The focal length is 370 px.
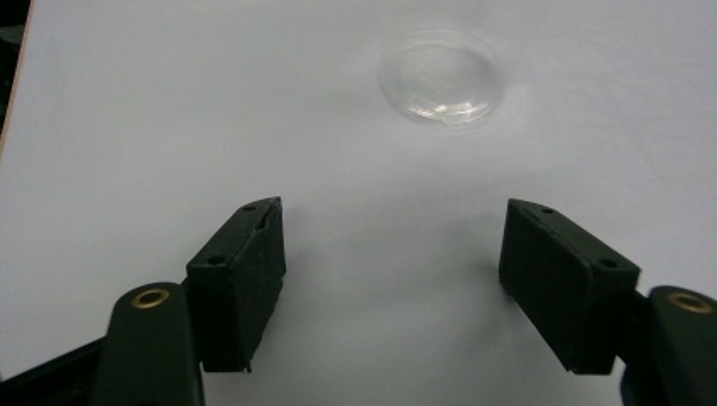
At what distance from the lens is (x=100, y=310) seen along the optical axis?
0.104m

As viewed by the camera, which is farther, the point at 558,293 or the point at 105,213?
the point at 105,213

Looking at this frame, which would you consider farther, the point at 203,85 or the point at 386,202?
the point at 203,85

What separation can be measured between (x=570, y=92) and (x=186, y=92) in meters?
0.155

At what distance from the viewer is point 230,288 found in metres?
0.063

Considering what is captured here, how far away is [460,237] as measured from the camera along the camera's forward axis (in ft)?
0.379

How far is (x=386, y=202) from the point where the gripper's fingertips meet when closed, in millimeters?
11

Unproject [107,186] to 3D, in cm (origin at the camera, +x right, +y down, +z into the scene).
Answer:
(-8.6, -0.6, 12.4)

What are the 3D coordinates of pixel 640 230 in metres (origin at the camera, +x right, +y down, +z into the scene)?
(0.090, 0.009, 0.117)

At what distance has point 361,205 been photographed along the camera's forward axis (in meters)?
0.121

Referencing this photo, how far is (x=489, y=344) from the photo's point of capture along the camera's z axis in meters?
0.100

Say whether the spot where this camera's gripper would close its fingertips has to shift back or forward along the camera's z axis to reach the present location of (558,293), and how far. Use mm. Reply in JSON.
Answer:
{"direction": "back", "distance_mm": 43}

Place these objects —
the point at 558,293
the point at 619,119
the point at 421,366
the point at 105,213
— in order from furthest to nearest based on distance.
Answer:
the point at 619,119 > the point at 105,213 > the point at 421,366 > the point at 558,293

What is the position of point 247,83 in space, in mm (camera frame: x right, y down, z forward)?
(-45, -49, 149)

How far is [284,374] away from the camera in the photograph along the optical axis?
0.314 feet

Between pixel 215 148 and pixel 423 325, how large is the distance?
9.4 centimetres

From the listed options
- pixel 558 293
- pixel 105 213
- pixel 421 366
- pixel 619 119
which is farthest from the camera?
pixel 619 119

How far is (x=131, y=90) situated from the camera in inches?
5.79

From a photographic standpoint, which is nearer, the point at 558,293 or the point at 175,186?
the point at 558,293

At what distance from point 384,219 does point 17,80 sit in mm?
162

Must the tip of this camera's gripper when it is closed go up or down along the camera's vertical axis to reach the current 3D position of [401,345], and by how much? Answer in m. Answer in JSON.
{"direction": "down", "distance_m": 0.031}

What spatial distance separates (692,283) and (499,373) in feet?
0.219

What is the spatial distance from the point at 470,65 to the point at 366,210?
0.083 meters

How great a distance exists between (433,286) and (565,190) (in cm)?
5.9

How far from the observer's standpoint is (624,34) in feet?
0.543

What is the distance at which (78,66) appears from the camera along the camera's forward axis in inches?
6.07

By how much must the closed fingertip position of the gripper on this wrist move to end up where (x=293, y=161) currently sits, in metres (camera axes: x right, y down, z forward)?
(-0.033, -0.022, 0.016)
